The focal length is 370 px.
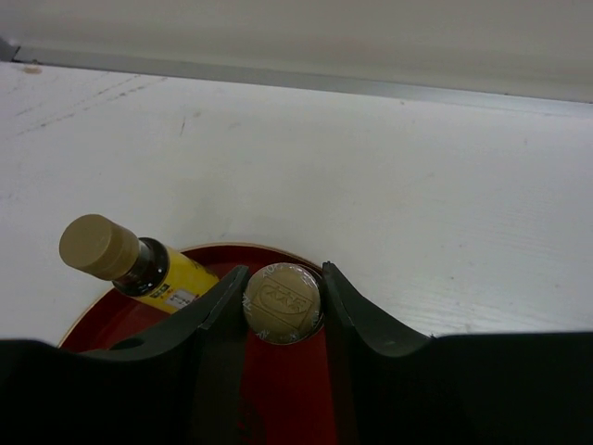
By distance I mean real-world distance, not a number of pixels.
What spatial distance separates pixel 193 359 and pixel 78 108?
45.4cm

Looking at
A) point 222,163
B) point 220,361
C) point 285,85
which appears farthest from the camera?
point 285,85

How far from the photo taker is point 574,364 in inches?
1.25

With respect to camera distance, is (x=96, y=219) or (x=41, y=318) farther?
(x=41, y=318)

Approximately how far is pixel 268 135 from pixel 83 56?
11.61 inches

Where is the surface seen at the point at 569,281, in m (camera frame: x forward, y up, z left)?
(0.282, -0.044, -0.213)

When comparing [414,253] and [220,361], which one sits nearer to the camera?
[220,361]

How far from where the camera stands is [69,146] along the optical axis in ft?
1.321

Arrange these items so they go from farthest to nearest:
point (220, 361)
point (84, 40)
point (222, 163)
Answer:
point (84, 40), point (222, 163), point (220, 361)

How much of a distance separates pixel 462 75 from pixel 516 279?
0.647 feet

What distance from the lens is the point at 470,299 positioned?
11.31 inches

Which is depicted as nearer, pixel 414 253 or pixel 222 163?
pixel 414 253

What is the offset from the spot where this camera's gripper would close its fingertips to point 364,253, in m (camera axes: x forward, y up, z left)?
(0.163, -0.004, -0.062)

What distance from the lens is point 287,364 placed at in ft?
0.936

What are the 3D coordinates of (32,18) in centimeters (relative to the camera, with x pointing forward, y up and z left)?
(45.0, 25.9, 33.1)

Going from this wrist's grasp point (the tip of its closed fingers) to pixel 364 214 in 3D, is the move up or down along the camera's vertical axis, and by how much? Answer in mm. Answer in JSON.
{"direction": "up", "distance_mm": 29}

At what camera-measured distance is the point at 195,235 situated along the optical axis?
34.0 centimetres

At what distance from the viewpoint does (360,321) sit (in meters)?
0.087

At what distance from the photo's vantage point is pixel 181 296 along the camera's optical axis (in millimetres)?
240

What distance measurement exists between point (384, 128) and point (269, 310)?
0.902 feet

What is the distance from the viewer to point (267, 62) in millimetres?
400

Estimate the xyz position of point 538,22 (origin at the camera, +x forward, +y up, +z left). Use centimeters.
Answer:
(28.3, 15.9, -18.9)

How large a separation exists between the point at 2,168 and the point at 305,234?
0.356 meters

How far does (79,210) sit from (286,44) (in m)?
0.274

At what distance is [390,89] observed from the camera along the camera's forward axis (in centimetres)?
37.0

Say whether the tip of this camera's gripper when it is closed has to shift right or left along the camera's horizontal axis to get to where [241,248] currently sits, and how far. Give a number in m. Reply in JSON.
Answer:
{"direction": "left", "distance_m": 0.042}

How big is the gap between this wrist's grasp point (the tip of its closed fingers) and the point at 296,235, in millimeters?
178
